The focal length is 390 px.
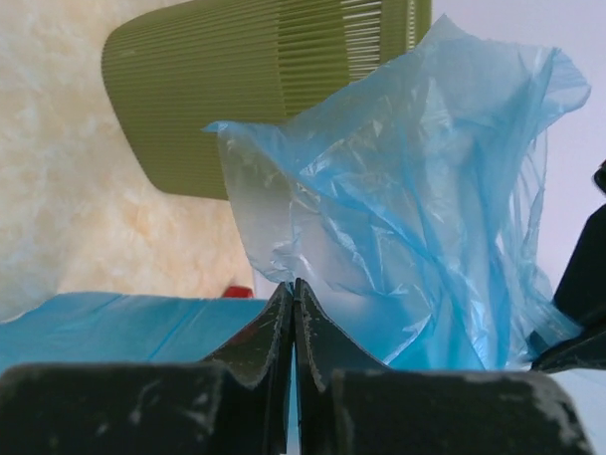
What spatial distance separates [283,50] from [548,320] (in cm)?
26.3

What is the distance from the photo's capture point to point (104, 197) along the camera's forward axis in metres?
0.40

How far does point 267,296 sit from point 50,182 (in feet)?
1.65

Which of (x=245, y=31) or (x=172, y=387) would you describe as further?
(x=245, y=31)

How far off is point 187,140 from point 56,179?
4.86 inches

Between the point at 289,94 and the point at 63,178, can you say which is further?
the point at 63,178

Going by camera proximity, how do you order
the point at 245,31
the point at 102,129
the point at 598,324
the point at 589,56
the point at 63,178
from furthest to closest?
the point at 589,56
the point at 102,129
the point at 63,178
the point at 245,31
the point at 598,324

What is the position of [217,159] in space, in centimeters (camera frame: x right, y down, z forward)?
(-8.6, -6.8, 39.5)

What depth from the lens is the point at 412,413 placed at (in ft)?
0.10

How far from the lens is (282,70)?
313 mm

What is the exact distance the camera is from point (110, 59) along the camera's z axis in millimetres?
384

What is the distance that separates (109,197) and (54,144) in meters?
0.08

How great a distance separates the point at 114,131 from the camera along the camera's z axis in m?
0.41

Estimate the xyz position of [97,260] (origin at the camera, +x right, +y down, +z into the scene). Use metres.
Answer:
(-0.212, 0.034, 0.398)

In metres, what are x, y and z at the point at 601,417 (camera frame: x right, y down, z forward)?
(0.469, 0.298, 0.601)

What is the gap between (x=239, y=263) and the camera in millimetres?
678

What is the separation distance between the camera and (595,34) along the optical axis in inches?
18.76

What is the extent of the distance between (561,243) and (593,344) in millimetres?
524

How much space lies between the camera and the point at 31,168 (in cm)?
33.0

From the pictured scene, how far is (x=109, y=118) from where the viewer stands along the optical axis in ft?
1.32

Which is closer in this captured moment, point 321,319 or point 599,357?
point 321,319

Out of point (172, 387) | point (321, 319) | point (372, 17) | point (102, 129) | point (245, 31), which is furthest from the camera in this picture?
point (102, 129)

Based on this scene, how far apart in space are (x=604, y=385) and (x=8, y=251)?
2.599ft
